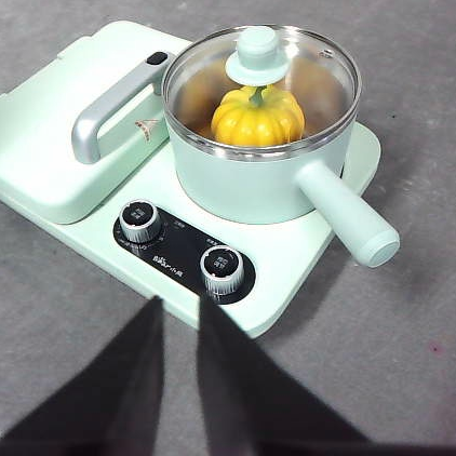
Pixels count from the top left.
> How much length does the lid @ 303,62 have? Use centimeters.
15.5 centimeters.
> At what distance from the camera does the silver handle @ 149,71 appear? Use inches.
17.7 inches.
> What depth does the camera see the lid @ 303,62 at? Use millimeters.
422 millimeters.
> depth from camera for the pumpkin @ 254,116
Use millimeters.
422 millimeters.
